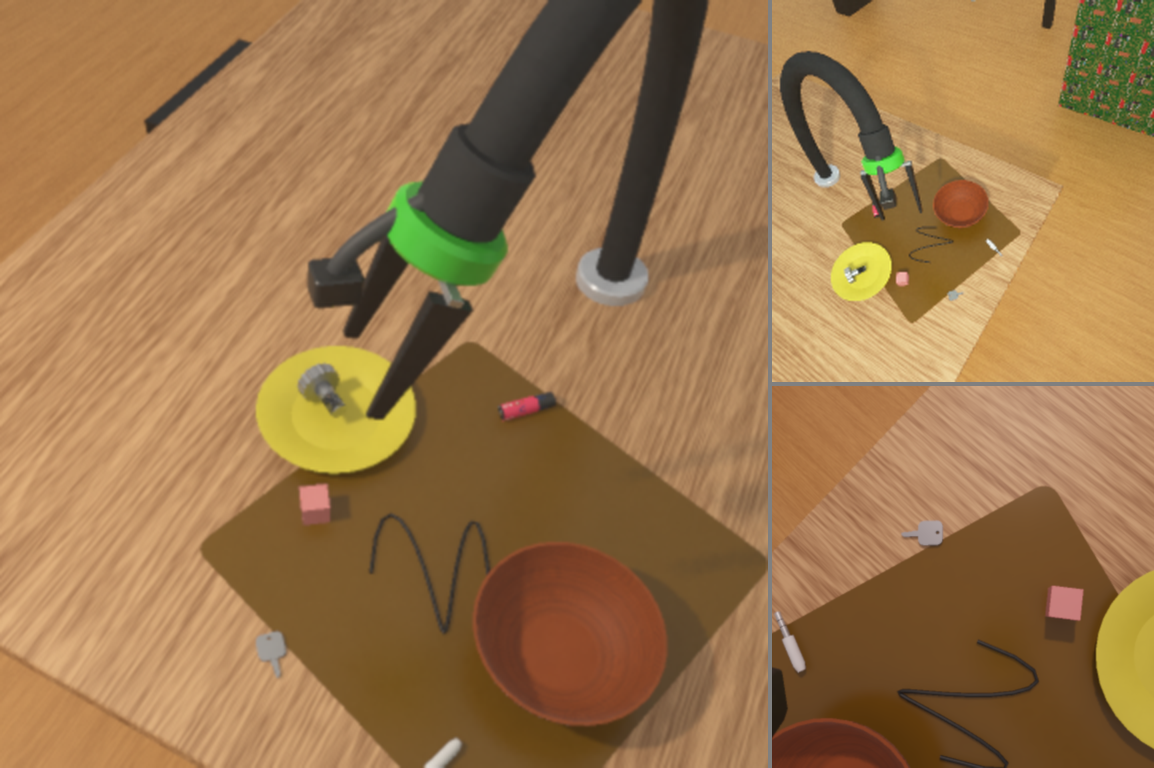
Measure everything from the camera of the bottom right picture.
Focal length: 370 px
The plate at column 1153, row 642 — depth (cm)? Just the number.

35.2

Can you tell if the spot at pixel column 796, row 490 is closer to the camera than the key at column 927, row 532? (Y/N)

N

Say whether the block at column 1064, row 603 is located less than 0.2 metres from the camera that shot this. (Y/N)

N

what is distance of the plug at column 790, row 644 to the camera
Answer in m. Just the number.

0.383

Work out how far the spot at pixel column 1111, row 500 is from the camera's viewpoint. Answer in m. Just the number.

0.376

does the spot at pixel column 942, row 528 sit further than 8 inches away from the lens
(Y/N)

Y

